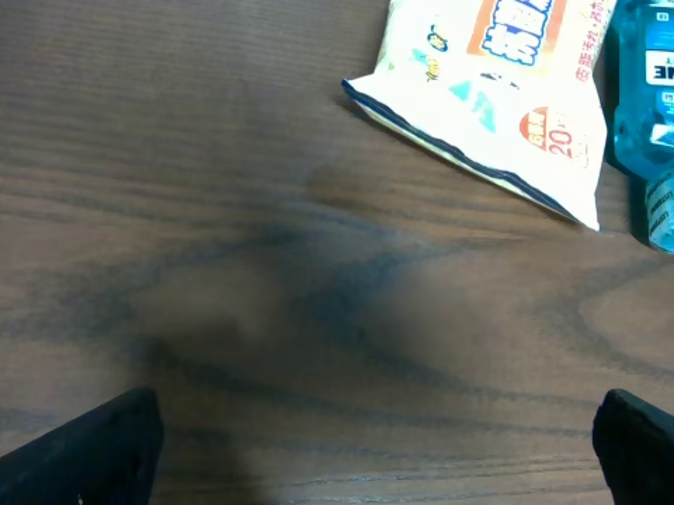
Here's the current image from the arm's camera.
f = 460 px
distance camera to the bag @ (485, 84) = 20.5 centimetres
point (371, 272) depth value = 19.6 centimetres
camera-to-point (236, 410) distance = 17.1 centimetres
lens-to-point (82, 206) distance = 18.7 centimetres
point (236, 410) / the bag @ (485, 84) distance = 17.5 centimetres
